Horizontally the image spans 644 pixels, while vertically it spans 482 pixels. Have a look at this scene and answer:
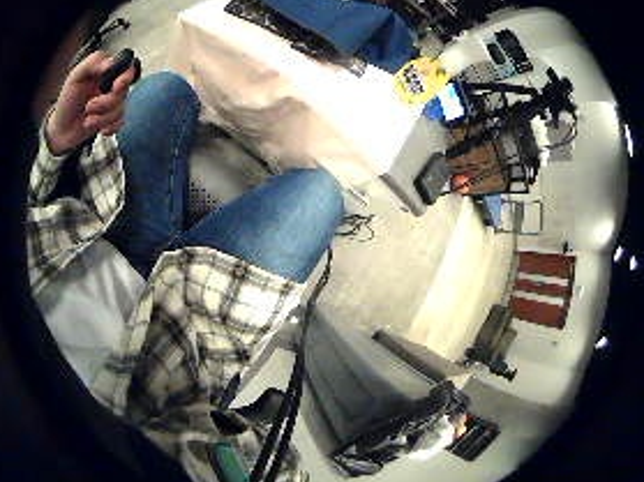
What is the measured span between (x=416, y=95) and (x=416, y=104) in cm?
5.6

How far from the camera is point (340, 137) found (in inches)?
11.21

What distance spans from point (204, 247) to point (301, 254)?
14.9 cm

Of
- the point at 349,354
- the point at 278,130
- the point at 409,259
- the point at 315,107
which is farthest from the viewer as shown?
the point at 409,259

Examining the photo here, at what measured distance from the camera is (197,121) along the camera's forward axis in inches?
10.88

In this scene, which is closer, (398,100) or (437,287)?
(398,100)

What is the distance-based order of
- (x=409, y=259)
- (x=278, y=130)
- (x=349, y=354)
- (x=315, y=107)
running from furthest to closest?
(x=409, y=259)
(x=349, y=354)
(x=278, y=130)
(x=315, y=107)

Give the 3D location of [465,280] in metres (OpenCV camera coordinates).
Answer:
(1.606, 0.488, 1.604)

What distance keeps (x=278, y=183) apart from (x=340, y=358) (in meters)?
0.622

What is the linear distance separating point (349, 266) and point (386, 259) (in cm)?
27.3

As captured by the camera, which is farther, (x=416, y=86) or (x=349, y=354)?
(x=349, y=354)

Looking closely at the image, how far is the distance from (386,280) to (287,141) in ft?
3.367

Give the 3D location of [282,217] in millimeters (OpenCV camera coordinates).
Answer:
(-62, -36, 269)

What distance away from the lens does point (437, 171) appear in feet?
1.119

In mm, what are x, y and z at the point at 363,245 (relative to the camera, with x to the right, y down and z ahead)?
(245, 30, 1019)

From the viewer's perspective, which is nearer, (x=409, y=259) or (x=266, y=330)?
(x=266, y=330)

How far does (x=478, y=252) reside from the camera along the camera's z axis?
167.2 centimetres

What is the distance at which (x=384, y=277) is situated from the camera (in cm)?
110.2

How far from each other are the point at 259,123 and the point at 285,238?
0.326 metres

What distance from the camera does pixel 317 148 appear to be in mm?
345

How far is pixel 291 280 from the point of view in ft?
0.917

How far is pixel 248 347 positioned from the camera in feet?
0.848

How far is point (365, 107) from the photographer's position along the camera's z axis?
277 millimetres
